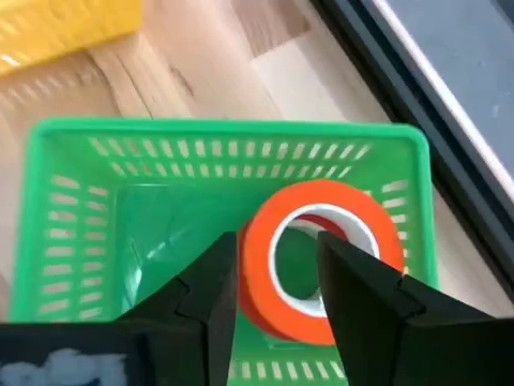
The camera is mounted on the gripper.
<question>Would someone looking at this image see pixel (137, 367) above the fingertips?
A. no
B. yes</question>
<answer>A</answer>
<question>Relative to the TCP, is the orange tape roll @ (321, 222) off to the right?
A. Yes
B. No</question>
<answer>A</answer>
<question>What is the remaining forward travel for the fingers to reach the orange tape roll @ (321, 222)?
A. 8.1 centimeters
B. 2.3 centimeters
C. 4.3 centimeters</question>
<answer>C</answer>
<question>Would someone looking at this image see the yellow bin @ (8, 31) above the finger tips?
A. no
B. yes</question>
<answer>B</answer>
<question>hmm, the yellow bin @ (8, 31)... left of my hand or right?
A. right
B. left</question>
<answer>B</answer>
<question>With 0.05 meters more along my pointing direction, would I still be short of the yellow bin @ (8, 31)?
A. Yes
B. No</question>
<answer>A</answer>
